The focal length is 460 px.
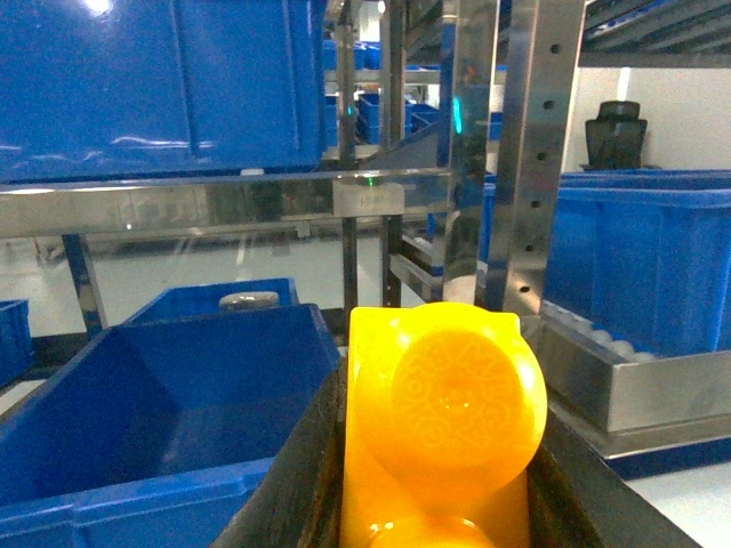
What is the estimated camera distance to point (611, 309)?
1.858 feet

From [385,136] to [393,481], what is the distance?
96.1 centimetres

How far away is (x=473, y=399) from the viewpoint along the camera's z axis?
0.065 m

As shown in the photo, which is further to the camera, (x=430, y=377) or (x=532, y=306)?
(x=532, y=306)

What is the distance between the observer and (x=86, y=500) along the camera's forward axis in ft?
1.126

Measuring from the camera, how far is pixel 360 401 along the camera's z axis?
6.8 cm

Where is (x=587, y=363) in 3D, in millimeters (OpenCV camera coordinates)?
(222, 85, 482)

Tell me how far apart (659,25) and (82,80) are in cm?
118.3

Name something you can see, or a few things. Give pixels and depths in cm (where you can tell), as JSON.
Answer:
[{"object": "yellow block", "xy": [451, 424], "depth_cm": 6.4}, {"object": "open blue bin", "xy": [138, 446]}]

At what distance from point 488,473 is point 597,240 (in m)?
0.583

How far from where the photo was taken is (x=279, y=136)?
0.449 metres

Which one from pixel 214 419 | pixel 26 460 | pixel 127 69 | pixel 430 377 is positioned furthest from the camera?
pixel 214 419

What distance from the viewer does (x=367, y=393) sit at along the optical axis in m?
0.067

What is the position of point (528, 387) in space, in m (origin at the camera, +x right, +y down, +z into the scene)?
(0.022, 0.015, 0.067)

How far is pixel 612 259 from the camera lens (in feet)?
1.826

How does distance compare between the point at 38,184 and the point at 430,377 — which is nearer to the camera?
the point at 430,377

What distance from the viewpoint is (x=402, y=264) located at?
1.103 meters
